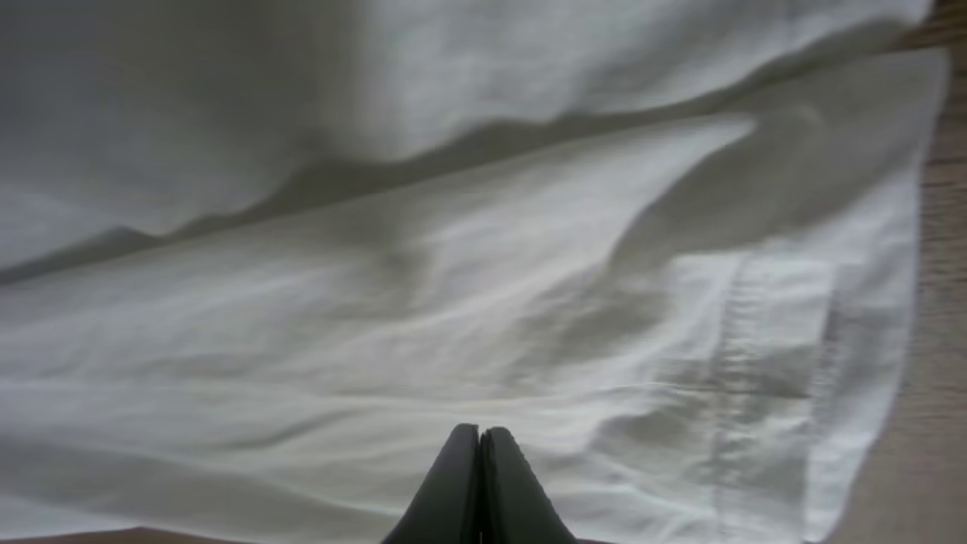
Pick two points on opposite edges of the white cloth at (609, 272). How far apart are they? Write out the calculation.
Real size ≈ 23.3 cm
Edges: (56, 272), (914, 272)
Size in the image = 914 − 56 = 858 px
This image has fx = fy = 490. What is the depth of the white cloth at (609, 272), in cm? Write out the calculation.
Distance = focal length × real size ÷ size in the image = 490 × 23.3 ÷ 858 = 13.3 cm
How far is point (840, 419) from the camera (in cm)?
13.9
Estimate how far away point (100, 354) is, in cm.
15.9
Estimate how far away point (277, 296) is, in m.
0.142
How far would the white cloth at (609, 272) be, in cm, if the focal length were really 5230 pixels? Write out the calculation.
Distance = focal length × real size ÷ size in the image = 5230 × 23.3 ÷ 858 = 142.0 cm
